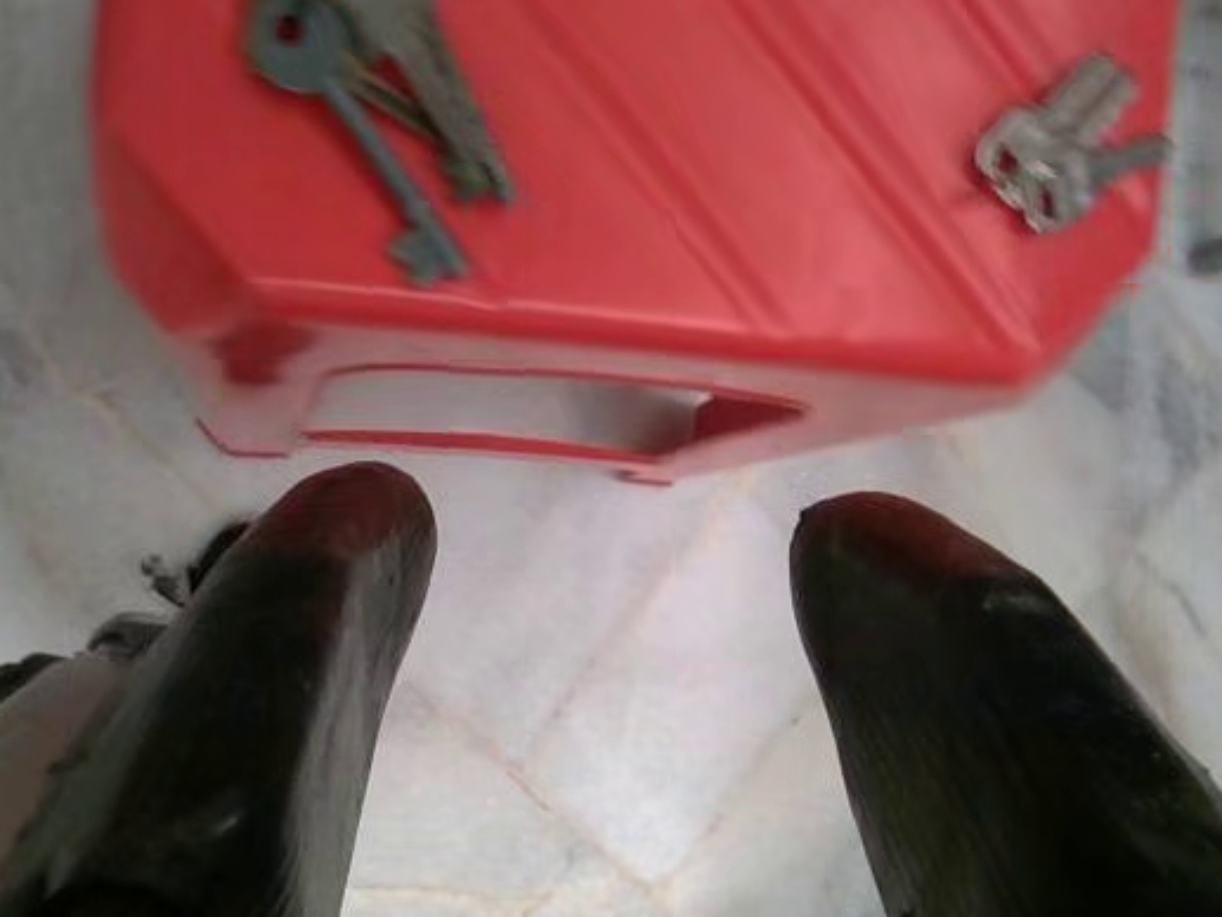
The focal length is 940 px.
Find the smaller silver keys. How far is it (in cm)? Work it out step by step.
Location: (1055, 135)
Opposite edges: (1039, 101), (1102, 196)
Apparent size = sqrt((1102 - 1039)**2 + (196 - 101)**2) = 114 px
Physical size ~ 2.9 cm
Distance = focal length * physical size / apparent size = 940 * 2.9 / 114 = 23.9 cm
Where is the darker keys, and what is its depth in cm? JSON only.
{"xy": [369, 53], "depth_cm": 19.1}
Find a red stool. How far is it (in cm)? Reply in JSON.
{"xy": [712, 121], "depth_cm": 21.6}
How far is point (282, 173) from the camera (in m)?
0.197
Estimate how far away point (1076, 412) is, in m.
0.758
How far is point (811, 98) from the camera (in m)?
0.221
